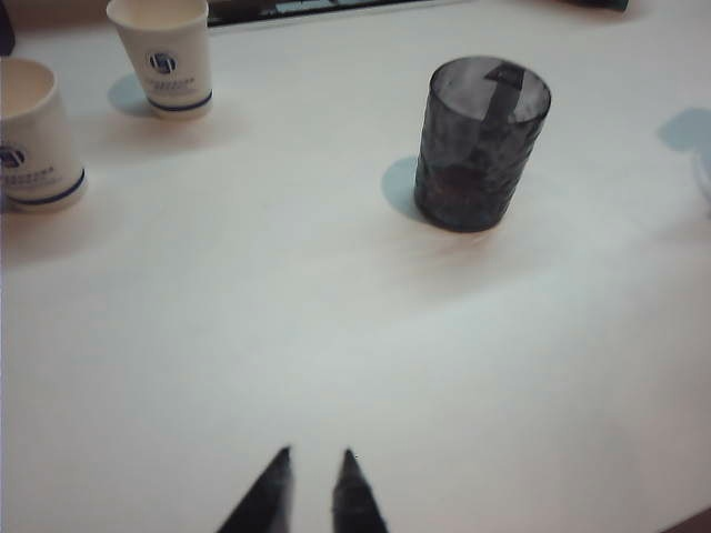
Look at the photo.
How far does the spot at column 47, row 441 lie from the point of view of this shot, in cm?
26.6 cm

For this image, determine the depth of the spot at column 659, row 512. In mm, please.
260 mm

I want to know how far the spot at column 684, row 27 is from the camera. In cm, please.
60.5 cm

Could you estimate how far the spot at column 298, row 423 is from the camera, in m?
0.280 m

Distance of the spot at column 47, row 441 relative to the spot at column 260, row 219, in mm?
189 mm

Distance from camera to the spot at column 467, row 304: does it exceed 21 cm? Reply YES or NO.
YES

